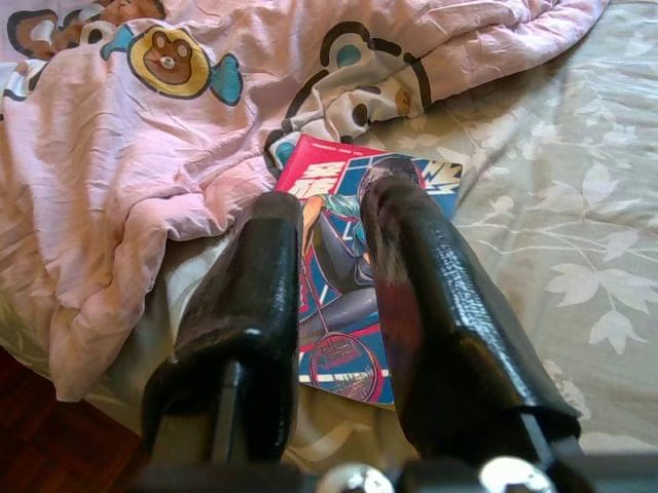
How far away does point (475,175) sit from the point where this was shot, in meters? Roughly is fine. 0.36 m
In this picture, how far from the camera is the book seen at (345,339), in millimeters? 270 mm
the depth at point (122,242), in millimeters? 294 mm
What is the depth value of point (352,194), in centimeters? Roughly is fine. 34 cm
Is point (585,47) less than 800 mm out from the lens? yes
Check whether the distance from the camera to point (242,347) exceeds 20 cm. no
